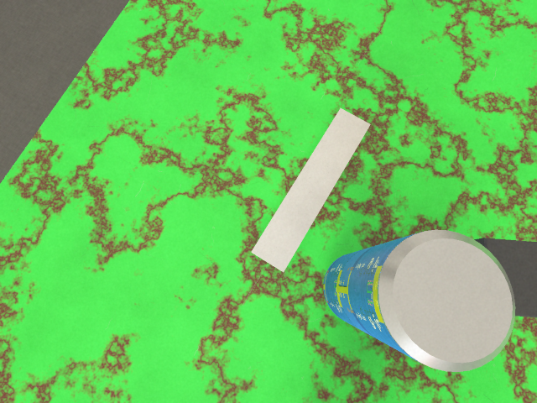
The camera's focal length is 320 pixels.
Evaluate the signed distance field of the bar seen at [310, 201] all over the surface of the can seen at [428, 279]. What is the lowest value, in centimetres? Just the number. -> 2.8
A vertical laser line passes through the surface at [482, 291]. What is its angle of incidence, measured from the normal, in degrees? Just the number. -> 0
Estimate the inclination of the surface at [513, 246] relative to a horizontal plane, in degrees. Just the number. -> 1
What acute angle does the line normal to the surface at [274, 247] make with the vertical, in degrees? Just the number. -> 0
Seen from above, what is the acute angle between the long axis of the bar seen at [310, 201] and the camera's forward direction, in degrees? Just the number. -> 30
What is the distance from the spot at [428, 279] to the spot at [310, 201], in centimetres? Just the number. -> 14.7
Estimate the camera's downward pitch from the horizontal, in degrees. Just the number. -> 77
